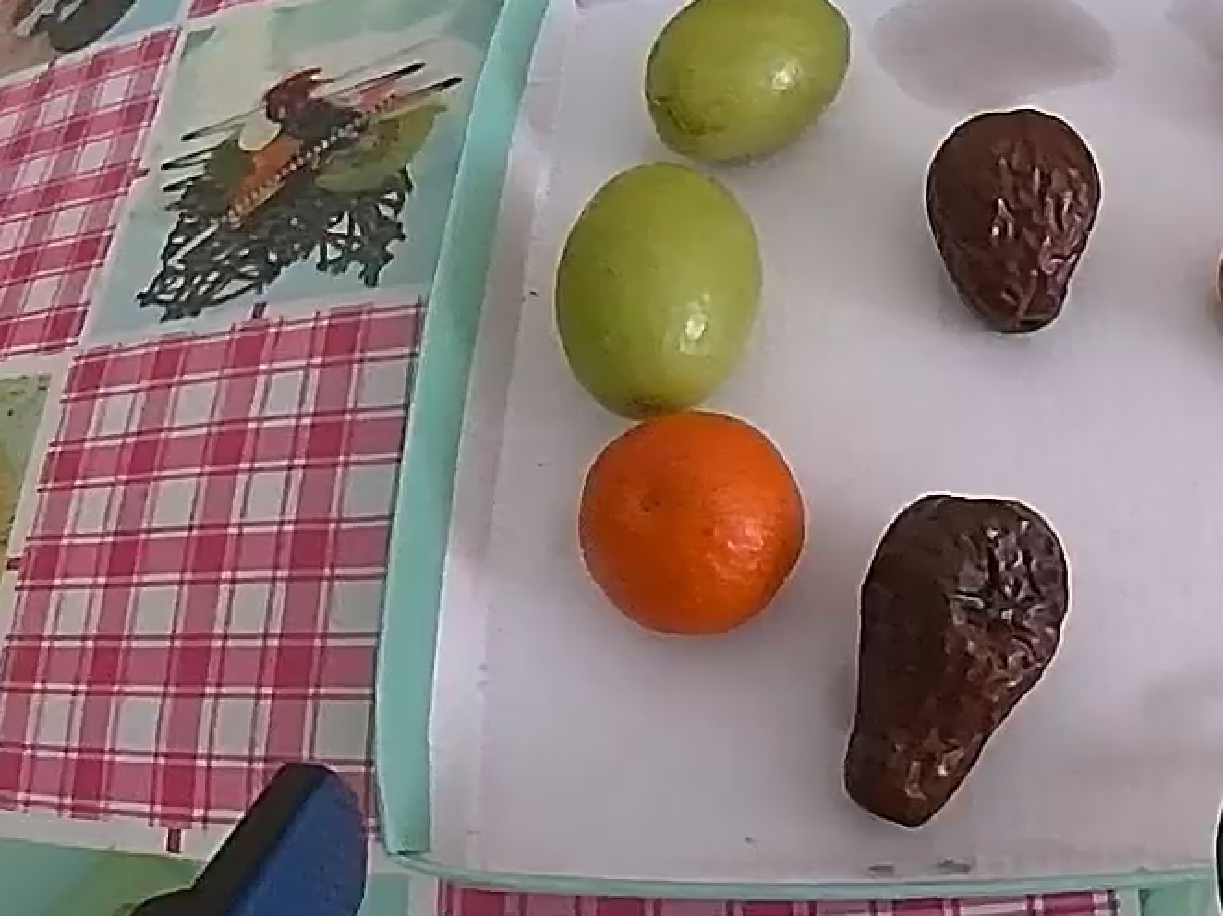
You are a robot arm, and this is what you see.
Gust hitting the wrinkled dark fruit at (968, 577) on its centre-facing side: would it move left or right in the photo? right
If this photo were flipped top-to-bottom, on which side would the wrinkled dark fruit at (968, 577) appear, left or right? right
